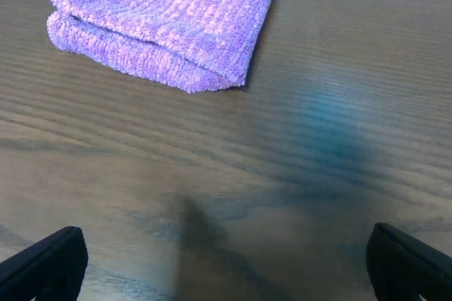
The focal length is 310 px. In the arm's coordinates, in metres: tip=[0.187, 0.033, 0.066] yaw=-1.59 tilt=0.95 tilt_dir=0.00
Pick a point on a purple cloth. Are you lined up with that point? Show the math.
Purple cloth: at (163, 17)
Going straight down, the gripper lands at: (222, 263)
Gap right in the image ≈ -0.042 m
Gap up in the image ≈ 0.155 m
Image right, in the arm's axes = (cos(yaw), sin(yaw)) = (cos(-1.59), sin(-1.59)) = (-0.019, -1.000)
Image up, in the arm's axes = (-sin(yaw), cos(yaw)) = (1.000, -0.019)
Move = gap right × image right + gap up × image up = -0.042 × (-0.019, -1.000) + 0.155 × (1.000, -0.019) = (0.156, 0.039) m
Target = tip + move = (0.187, 0.033) + (0.156, 0.039) = (0.343, 0.072) m
Distance to move = √(0.156² + 0.039²) = 0.161 m
Lined up (within 0.02 m)? 0.161 ≥ 0.02, so no
